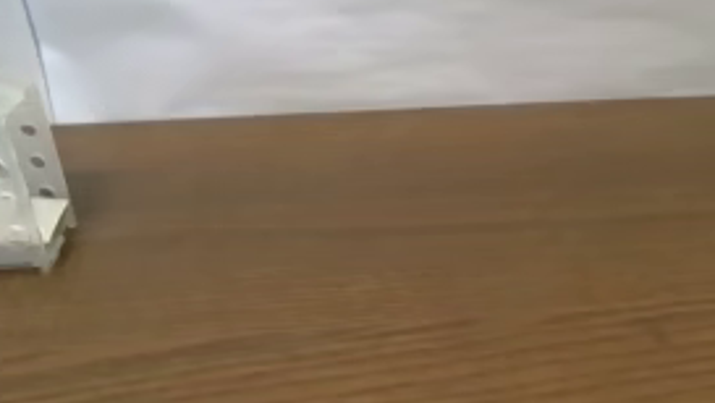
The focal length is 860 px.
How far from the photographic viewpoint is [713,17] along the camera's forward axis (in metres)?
0.60

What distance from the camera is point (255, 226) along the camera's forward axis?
50.7cm

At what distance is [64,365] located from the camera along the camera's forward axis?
0.41m

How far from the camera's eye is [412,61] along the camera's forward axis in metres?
0.62

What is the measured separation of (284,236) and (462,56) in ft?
0.70

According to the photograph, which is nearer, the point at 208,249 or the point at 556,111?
the point at 208,249

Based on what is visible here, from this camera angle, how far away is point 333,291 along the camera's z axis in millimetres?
446

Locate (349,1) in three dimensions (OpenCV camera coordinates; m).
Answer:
(-0.003, -0.137, 0.604)

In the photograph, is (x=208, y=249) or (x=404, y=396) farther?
(x=208, y=249)

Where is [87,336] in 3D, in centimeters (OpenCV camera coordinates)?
(-12.5, 6.5, 42.9)

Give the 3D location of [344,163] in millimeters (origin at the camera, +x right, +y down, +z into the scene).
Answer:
(-6, -24, 570)

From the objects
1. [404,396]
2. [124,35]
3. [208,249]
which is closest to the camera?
[404,396]

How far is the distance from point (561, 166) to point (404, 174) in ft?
0.34

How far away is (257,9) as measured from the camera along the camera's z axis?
23.92 inches

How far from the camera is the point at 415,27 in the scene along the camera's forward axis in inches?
24.13

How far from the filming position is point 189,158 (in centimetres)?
59.0

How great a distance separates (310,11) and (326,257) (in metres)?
0.21

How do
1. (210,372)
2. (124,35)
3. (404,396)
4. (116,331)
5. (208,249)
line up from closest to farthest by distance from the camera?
(404,396) → (210,372) → (116,331) → (208,249) → (124,35)

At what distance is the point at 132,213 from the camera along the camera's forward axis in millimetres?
532

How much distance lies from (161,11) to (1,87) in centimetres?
16.2

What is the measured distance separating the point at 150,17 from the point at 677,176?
14.35 inches

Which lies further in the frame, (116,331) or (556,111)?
(556,111)

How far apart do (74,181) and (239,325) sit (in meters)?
0.20
